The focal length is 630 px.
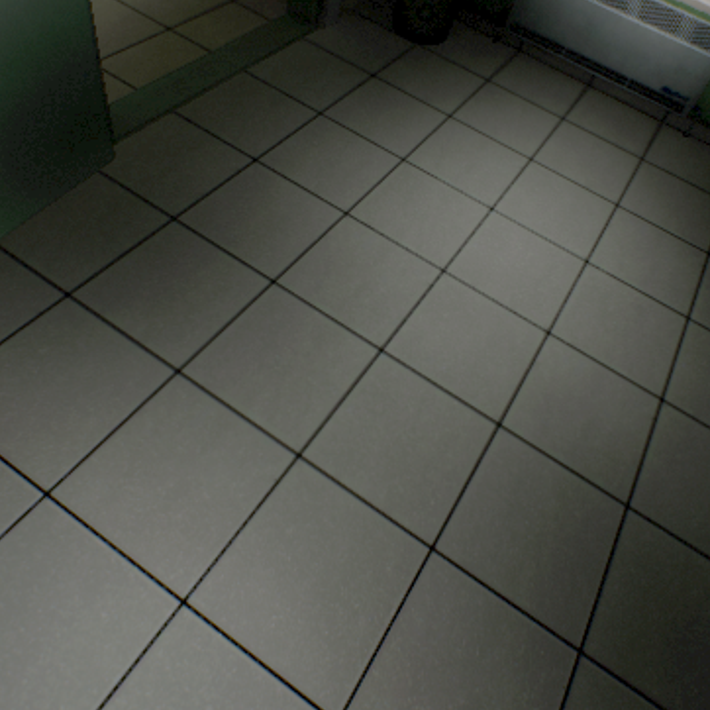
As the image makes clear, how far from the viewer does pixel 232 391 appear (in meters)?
2.19

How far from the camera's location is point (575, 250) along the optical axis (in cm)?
280

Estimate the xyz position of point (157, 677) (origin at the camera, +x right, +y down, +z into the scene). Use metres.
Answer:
(-0.47, 0.77, 1.76)

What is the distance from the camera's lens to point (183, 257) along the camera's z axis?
2.45 m

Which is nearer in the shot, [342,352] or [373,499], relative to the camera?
[373,499]

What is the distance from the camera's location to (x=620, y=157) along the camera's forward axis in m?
3.25

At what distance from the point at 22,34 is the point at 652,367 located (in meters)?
2.54

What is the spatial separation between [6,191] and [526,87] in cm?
276

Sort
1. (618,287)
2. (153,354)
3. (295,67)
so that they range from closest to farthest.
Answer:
(153,354) → (618,287) → (295,67)

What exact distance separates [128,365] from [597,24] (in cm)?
303

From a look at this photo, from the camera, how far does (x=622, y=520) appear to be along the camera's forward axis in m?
2.14

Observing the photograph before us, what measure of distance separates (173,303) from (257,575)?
989 millimetres

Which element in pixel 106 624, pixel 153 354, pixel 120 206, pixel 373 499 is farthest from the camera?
pixel 120 206

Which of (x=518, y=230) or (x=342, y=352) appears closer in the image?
(x=342, y=352)

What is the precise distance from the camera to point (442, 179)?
2.92 meters

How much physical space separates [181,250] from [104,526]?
1036mm

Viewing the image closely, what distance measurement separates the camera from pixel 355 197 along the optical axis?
109 inches

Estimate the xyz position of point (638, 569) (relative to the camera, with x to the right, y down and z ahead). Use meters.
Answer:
(0.91, 0.67, 2.06)

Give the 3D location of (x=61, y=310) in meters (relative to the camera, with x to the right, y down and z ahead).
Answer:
(-0.99, -0.17, 2.26)

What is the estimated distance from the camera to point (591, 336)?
2.54 meters

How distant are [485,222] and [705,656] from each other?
70.3 inches

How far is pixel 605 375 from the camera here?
8.01 feet

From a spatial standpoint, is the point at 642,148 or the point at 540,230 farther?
the point at 642,148
